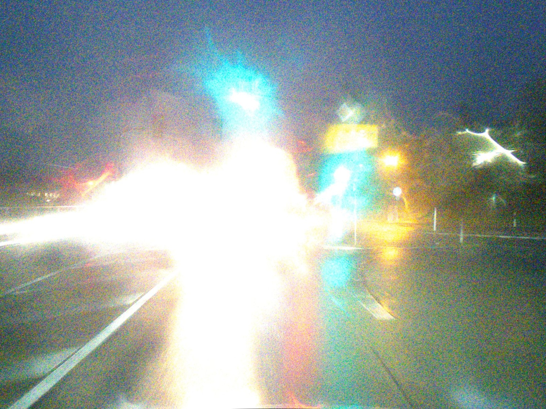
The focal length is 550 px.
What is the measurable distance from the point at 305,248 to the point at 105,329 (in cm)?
655

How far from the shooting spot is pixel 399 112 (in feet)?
74.1

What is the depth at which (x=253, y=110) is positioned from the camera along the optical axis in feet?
74.8

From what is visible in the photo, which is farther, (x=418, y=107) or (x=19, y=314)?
(x=418, y=107)

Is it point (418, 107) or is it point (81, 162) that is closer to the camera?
point (418, 107)

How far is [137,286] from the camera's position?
1008cm

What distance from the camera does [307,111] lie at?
75.3ft

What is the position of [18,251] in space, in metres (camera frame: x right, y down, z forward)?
(-7.19, 1.27, 15.61)

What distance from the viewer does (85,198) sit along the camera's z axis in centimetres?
4536

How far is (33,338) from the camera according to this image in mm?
6123

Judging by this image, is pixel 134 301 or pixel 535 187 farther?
pixel 535 187

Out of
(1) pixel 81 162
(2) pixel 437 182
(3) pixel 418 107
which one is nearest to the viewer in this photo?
(3) pixel 418 107

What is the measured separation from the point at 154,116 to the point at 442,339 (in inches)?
1183

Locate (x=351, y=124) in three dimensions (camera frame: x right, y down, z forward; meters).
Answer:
(3.25, -3.18, 22.86)

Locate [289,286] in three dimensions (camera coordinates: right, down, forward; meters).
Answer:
(0.31, 1.44, 10.15)

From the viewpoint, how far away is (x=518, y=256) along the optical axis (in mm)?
16582

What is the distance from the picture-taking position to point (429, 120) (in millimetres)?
22337

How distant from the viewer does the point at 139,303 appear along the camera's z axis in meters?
8.08

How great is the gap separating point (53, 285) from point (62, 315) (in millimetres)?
2647

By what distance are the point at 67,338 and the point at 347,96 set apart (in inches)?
724

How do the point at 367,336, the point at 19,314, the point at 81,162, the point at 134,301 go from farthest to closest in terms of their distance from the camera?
1. the point at 81,162
2. the point at 134,301
3. the point at 19,314
4. the point at 367,336

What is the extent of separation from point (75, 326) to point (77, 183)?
134 ft

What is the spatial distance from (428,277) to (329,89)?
1280 centimetres
